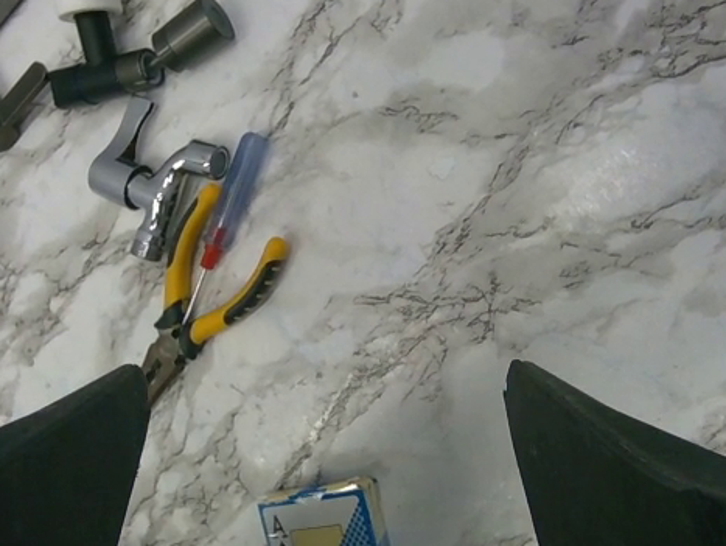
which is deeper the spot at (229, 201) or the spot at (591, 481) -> spot at (229, 201)
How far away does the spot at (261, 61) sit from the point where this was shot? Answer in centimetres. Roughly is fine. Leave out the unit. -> 36
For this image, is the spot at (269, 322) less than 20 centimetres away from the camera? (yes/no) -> no
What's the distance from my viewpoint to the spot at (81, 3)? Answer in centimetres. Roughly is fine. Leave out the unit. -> 35
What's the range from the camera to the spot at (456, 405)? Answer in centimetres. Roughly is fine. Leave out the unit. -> 32
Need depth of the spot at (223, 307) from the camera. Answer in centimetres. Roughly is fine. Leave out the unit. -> 36
